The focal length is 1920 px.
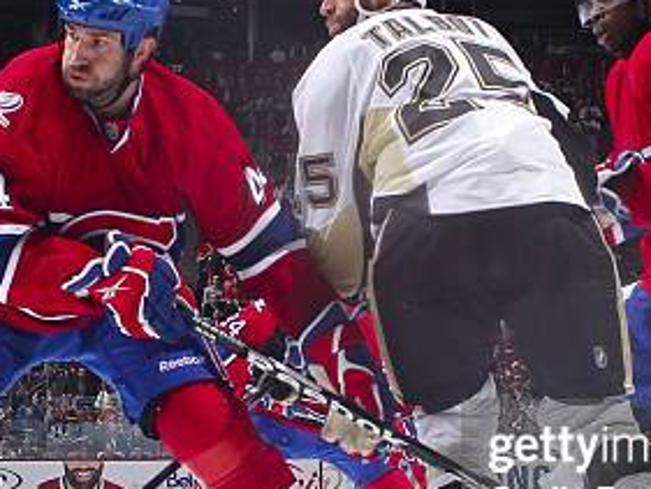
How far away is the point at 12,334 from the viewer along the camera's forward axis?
148 inches

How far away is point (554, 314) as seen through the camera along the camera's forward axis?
11.5 ft

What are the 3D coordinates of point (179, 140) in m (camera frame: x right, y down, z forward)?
(-0.28, -0.20, 3.73)

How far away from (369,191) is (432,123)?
0.65ft

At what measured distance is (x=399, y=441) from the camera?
3.68 m

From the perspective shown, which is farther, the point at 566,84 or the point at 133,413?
the point at 566,84

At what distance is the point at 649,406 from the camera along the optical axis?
12.7ft

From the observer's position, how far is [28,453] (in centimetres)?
1350

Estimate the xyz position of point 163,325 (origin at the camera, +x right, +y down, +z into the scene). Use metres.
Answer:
(-0.30, 0.15, 3.59)

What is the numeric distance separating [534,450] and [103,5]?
1.18 m

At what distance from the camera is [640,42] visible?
393 centimetres

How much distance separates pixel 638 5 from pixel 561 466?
1025 mm

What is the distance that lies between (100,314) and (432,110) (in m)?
0.77

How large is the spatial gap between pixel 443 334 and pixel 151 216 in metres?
0.65

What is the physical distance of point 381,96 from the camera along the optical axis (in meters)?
3.61

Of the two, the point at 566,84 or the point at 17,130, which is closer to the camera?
the point at 17,130

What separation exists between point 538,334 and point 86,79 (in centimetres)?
97

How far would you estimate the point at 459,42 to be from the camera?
3680 millimetres

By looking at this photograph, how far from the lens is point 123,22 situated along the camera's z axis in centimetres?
366

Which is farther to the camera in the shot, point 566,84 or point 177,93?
point 566,84

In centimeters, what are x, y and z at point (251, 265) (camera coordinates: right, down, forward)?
(-15, 4, 379)
